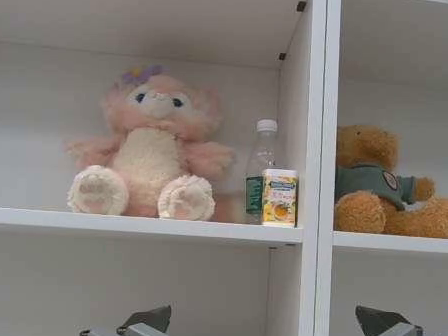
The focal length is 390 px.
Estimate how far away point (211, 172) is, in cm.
59.3
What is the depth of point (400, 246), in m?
0.495
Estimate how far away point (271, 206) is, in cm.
51.3
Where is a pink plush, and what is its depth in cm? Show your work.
Position in the image: (155, 168)
Opposite edges: (94, 138), (224, 146)
Apparent span = sqrt((224 - 94)**2 + (146 - 138)**2) = 130 px
Real span ~ 19.6 cm
Distance from the camera = focal length * real span / apparent span = 390 * 19.6 / 130 = 58.8 cm
